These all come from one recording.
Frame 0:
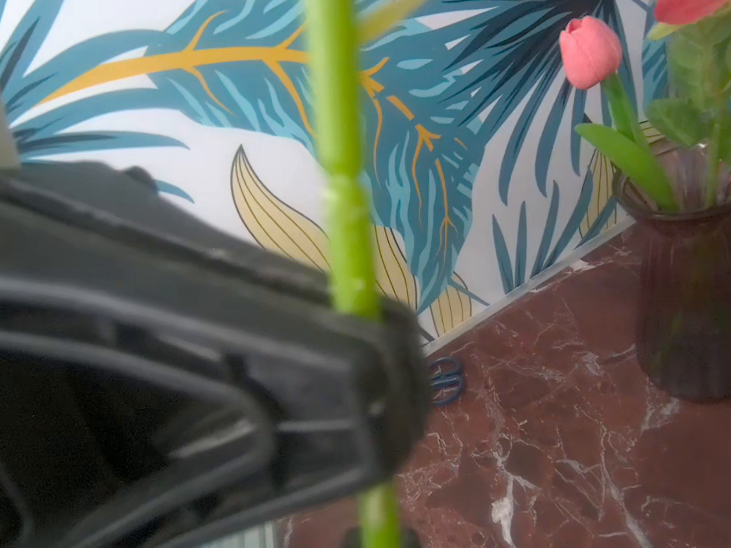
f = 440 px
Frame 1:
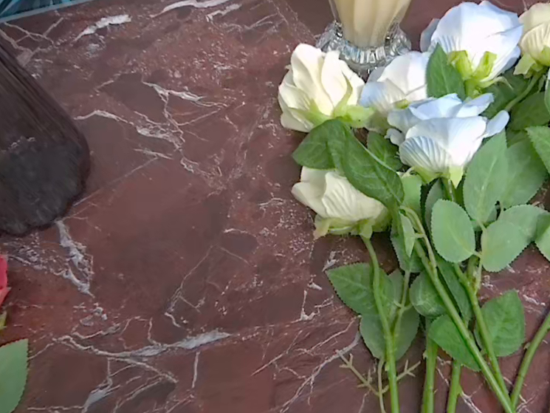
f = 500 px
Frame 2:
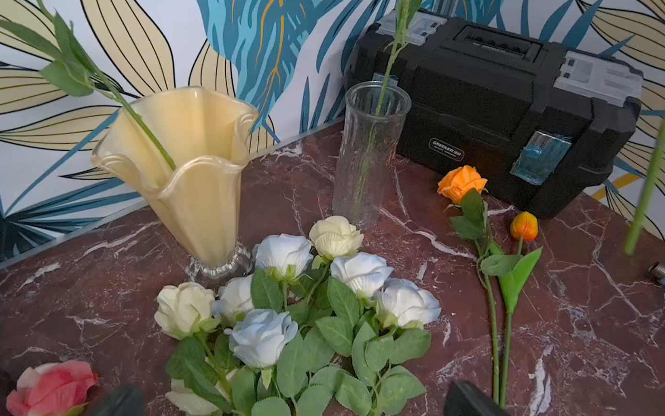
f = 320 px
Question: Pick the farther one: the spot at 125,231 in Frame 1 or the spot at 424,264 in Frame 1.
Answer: The spot at 125,231 in Frame 1

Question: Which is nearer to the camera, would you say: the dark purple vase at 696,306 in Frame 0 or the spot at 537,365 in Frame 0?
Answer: The dark purple vase at 696,306 in Frame 0

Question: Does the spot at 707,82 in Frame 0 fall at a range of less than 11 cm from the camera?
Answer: No

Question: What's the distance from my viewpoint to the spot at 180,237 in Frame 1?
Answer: 39.1 cm

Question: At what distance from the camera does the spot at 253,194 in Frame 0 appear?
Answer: 51.3 cm

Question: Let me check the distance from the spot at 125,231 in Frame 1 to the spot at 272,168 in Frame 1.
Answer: 12.3 cm

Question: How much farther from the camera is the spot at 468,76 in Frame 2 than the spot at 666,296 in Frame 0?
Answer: 15.0 cm

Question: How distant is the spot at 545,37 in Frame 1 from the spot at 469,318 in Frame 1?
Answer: 24.4 cm

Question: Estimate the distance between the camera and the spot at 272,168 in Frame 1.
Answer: 41.6 cm

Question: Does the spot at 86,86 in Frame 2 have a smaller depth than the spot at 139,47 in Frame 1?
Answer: Yes

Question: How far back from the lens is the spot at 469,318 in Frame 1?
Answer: 33.0 cm

